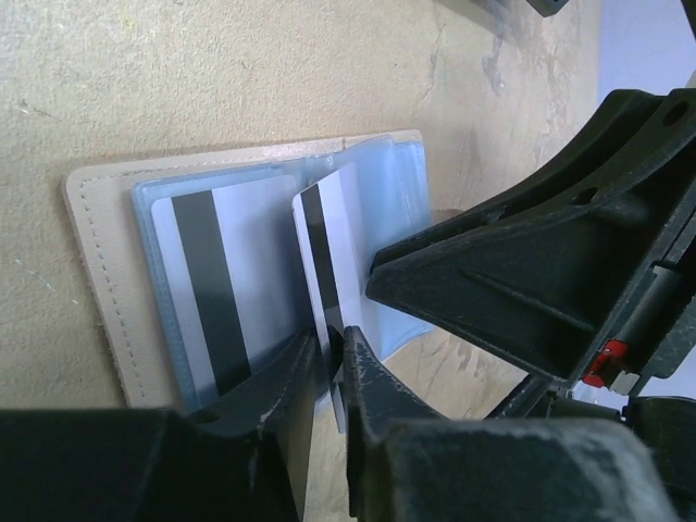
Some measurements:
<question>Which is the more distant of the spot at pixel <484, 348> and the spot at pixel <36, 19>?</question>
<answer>the spot at pixel <484, 348></answer>
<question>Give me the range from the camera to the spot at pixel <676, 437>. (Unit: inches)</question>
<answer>11.9 in</answer>
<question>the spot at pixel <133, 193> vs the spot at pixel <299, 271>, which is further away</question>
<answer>the spot at pixel <299, 271></answer>
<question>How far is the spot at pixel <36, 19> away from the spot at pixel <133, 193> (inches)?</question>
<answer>1.6 in</answer>
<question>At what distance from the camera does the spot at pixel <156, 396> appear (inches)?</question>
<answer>4.6 in</answer>
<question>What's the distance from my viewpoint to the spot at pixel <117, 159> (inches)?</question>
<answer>4.2 in</answer>
